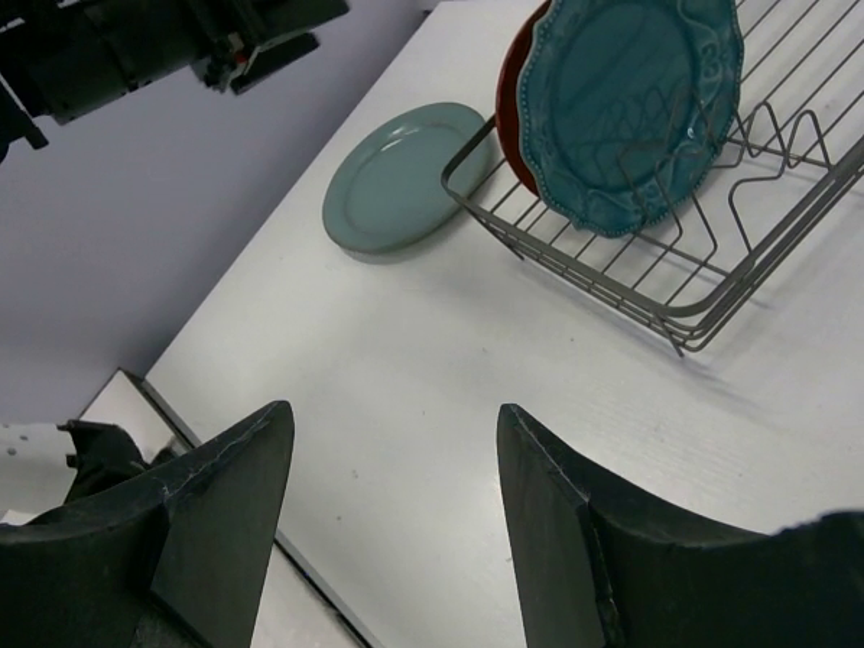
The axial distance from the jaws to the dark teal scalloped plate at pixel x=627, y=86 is 13.1 in.
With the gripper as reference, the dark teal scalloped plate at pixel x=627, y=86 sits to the right.
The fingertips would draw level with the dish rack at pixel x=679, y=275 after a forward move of 9.6 in.
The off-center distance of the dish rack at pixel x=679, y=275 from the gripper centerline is 8.3 in to the right.
